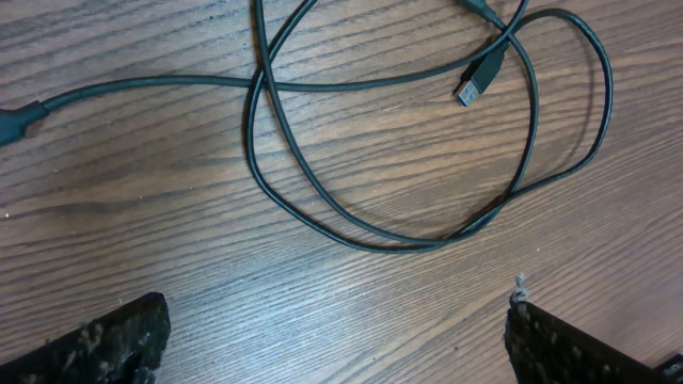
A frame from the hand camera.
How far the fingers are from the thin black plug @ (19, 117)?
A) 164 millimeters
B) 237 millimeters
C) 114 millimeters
A
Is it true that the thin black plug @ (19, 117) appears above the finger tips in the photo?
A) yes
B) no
A
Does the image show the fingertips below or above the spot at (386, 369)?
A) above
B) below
A
